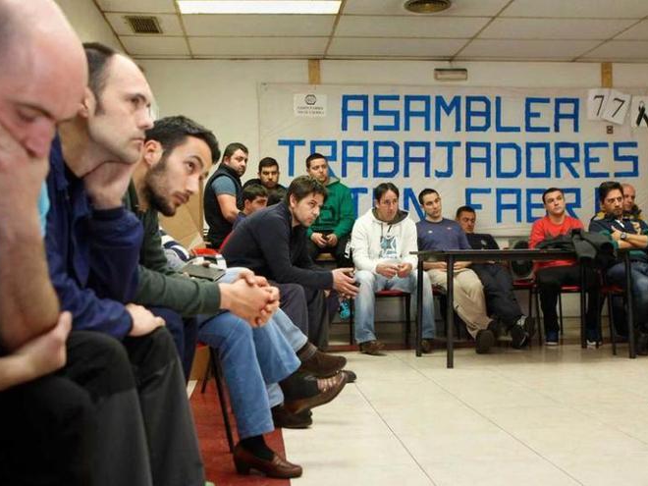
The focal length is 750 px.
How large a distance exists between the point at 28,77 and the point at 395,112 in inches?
234

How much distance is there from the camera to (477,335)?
497 cm

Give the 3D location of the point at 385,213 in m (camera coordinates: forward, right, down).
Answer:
(5.43, 0.44, -0.21)

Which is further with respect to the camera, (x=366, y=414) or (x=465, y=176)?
(x=465, y=176)

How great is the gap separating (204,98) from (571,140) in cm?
327

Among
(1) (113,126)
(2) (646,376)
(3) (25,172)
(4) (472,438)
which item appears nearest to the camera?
(3) (25,172)

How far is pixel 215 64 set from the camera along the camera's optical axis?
21.3 feet

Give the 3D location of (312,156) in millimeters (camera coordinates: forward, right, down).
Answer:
(5820, -88, -670)

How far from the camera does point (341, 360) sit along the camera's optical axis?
8.90 feet

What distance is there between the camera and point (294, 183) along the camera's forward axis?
3270 mm

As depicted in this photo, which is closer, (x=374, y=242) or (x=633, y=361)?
(x=633, y=361)

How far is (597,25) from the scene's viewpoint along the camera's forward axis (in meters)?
5.69

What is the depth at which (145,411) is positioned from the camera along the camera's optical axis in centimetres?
129

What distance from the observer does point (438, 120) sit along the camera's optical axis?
663 centimetres

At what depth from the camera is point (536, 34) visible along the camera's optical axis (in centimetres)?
592

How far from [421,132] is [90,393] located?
230 inches

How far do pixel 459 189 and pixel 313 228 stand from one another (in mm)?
1530

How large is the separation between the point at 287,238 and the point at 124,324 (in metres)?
1.98

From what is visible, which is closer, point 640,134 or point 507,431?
point 507,431

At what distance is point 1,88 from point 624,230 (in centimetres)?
531

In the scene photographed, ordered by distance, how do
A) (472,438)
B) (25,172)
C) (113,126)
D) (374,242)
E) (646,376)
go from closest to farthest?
(25,172), (113,126), (472,438), (646,376), (374,242)

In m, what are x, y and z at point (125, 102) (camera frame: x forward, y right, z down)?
(1.30, -0.35, -0.24)

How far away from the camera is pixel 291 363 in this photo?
2298mm
